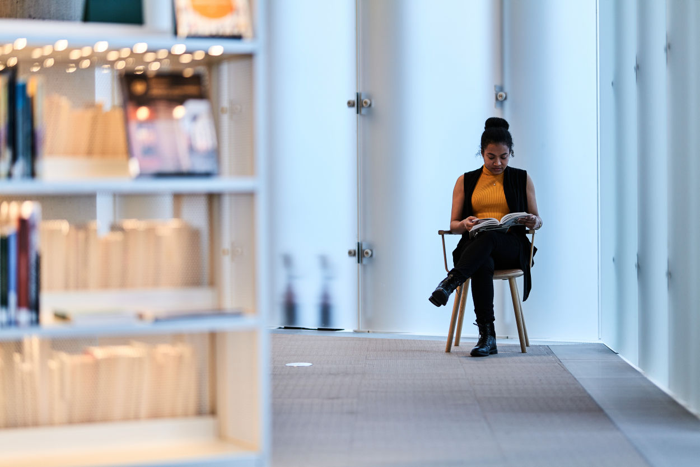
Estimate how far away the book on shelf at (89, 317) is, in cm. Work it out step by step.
Edge pixels: (53, 316), (138, 315)
Real span ≈ 21.7 cm
Span in the image = sqrt((138 - 53)^2 + (316 - 315)^2) = 85 px
Focal length ≈ 1730 px
Depth = focal length * real span / span in the image = 1730 * 21.7 / 85 = 441.7 cm
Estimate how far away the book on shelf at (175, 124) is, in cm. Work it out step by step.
Edge pixels: (169, 72), (169, 176)
Real span ≈ 27.0 cm
Span in the image = 176 - 72 = 104 px
Depth = focal length * real span / span in the image = 1730 * 27.0 / 104 = 449.1 cm
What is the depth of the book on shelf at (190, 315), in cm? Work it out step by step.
Edge pixels: (138, 317), (243, 313)
Real span ≈ 28.0 cm
Span in the image = sqrt((243 - 138)^2 + (317 - 313)^2) = 105 px
Depth = focal length * real span / span in the image = 1730 * 28.0 / 105 = 461.3 cm
